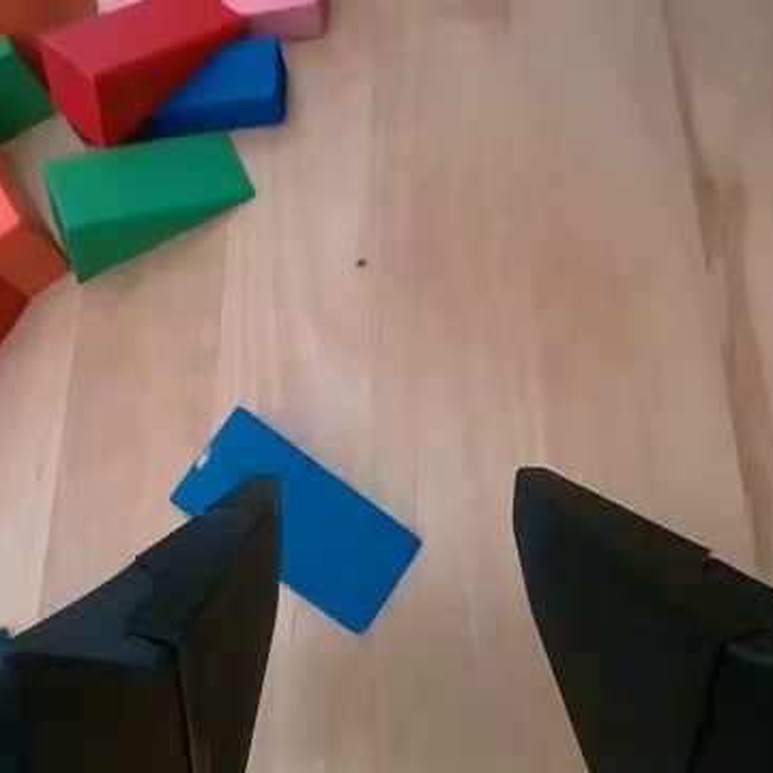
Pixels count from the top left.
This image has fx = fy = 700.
(1) narrower than 0.57 inches, the green block at (136,194)? Return a boolean.
Solution: False
(2) Which of these two is further from the camera: the blue block at (351,550), the green block at (136,194)?
Solution: The green block.
(3) Distance, the blue block at (351,550) to the green block at (136,194) in inches? No need to be exact.
Solution: ~5 inches.
